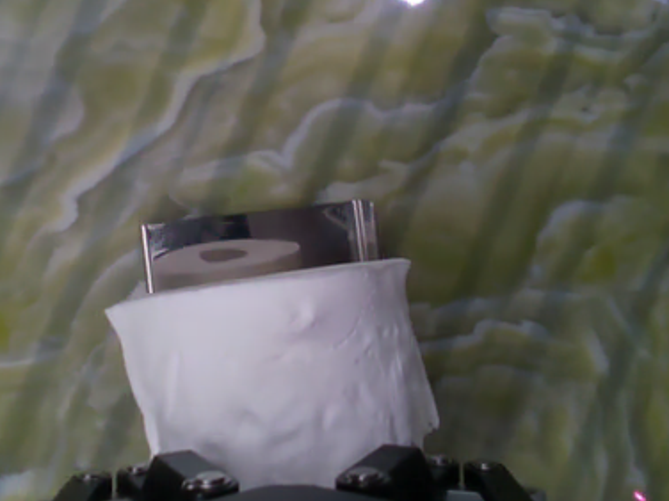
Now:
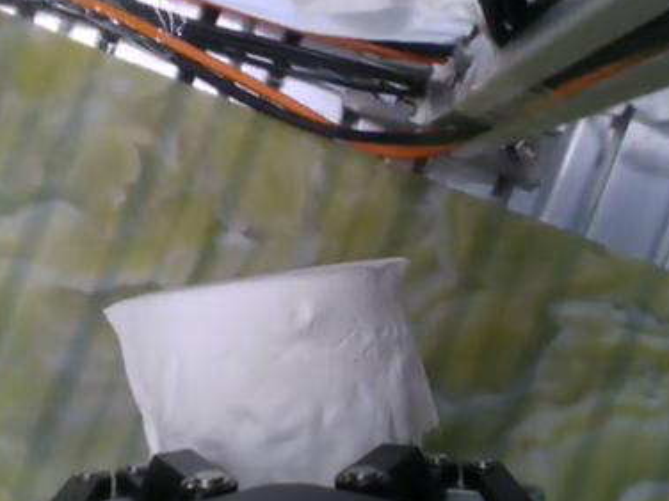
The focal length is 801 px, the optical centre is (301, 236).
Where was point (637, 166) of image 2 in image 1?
out of view
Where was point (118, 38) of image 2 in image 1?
out of view
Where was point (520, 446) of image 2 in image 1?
[450, 157]
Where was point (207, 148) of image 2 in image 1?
out of view
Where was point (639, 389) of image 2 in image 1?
[574, 103]
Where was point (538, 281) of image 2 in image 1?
out of view
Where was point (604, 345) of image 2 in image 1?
[541, 54]
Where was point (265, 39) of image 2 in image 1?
out of view
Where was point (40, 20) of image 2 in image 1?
out of view
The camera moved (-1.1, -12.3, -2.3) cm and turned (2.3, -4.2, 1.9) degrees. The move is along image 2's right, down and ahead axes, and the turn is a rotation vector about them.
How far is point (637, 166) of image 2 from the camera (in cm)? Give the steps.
Match in image 1: out of view, so can't triangulate
Depth ≈ 38.2 cm
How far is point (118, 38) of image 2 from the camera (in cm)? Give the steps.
Match in image 1: out of view, so can't triangulate
Depth ≈ 37.5 cm
